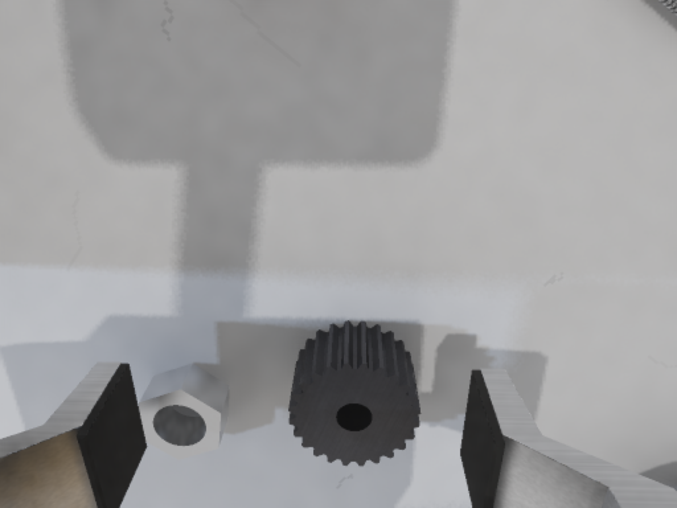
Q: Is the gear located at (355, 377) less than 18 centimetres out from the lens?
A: yes
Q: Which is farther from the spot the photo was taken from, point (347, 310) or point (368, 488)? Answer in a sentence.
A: Point (368, 488), it's more distant.
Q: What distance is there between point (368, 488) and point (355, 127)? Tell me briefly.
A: Somewhere around 10 centimetres.
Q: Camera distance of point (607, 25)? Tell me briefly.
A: Close to 10 centimetres.
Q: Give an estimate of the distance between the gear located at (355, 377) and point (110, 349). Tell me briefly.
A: Best guess: 6 centimetres.
